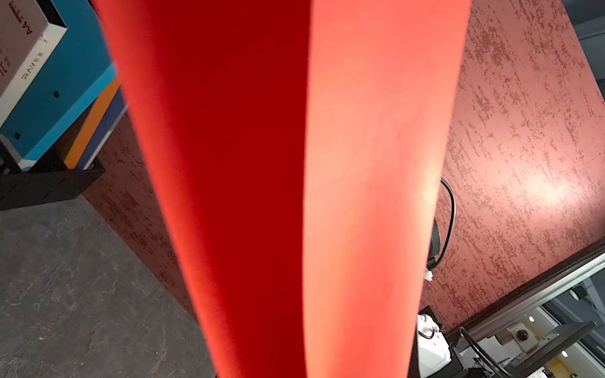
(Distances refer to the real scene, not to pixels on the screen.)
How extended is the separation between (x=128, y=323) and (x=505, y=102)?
81.0 centimetres

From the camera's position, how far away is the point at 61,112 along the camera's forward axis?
51.6 cm

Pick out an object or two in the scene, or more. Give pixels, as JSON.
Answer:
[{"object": "paper", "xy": [258, 165]}]

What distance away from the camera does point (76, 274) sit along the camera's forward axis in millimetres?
613

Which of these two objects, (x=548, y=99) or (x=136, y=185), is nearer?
(x=548, y=99)

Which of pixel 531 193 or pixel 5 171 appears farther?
pixel 531 193

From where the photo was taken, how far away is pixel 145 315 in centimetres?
67.9

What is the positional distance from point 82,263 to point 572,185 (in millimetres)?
961

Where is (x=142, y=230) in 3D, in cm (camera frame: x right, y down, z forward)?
(-35.2, 9.1, 80.8)

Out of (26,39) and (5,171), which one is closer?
(26,39)

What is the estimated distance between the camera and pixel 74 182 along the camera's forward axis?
0.66 metres

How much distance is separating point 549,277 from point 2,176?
995 millimetres

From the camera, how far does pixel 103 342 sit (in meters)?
0.57

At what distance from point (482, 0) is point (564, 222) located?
0.46m

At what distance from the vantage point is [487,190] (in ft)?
2.40

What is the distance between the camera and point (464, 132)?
0.71 m

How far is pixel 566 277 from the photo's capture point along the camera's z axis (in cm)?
72.5

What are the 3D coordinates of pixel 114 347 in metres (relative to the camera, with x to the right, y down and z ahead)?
(-0.309, 0.247, 0.582)
